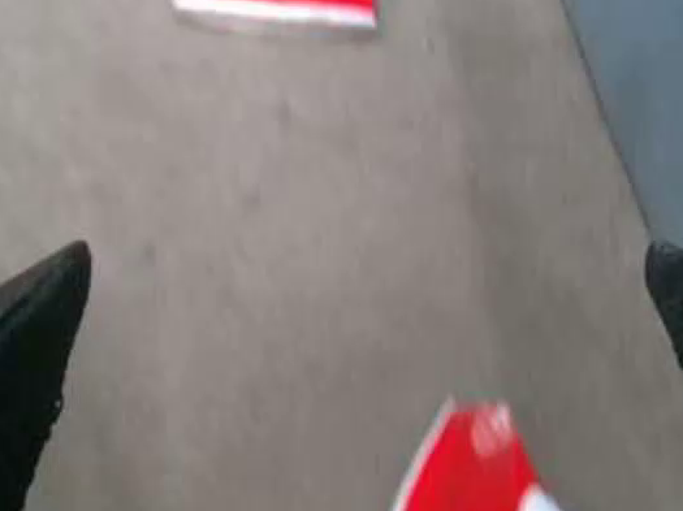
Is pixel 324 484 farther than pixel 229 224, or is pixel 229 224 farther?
pixel 229 224

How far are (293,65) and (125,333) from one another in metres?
0.23

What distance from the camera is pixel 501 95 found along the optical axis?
50.3cm

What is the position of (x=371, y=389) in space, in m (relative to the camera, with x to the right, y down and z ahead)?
(0.016, 0.054, 0.354)

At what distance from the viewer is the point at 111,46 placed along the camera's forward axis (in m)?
0.51

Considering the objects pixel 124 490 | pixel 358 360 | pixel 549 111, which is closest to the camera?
pixel 124 490

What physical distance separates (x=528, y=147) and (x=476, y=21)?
5.11 inches

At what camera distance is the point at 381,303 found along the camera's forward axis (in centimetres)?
38.6

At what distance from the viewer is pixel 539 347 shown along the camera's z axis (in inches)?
14.84

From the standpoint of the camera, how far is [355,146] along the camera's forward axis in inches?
18.18

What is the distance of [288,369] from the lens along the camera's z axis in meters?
0.36

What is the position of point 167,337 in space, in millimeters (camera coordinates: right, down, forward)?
(-100, 34, 363)

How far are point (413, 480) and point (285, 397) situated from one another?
75 mm

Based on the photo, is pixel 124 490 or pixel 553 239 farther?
pixel 553 239

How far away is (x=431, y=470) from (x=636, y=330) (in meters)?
0.15

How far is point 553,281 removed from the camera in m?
0.40

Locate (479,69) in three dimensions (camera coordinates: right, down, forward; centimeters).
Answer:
(11.0, -11.4, 52.0)

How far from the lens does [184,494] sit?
12.37 inches

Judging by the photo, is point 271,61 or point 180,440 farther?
point 271,61

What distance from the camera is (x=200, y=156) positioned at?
447 mm

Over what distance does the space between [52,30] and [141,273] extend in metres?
0.23

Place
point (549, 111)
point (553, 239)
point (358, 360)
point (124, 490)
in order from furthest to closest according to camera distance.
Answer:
point (549, 111), point (553, 239), point (358, 360), point (124, 490)

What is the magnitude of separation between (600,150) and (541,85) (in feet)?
0.22
